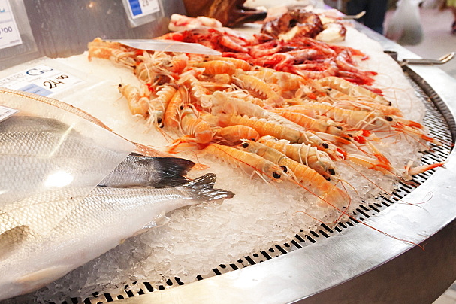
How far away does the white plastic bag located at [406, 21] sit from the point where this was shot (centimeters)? 347.4 centimetres.
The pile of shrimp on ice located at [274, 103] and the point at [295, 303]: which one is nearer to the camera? The point at [295, 303].
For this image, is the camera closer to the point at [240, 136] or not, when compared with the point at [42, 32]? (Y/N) Y.
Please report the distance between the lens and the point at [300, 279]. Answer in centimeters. 60.7 centimetres.
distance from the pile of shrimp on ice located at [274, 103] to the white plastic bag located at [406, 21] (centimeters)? 284.4 centimetres.
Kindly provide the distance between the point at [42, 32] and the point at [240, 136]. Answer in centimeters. 52.4 centimetres.
